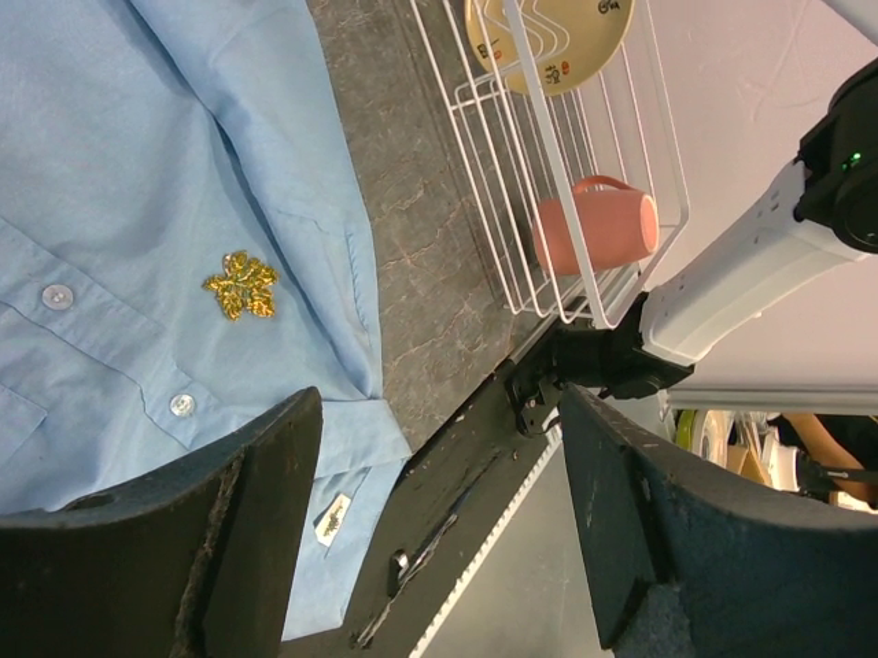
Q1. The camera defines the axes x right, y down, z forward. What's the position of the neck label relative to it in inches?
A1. -3.0, 4.9, 13.8

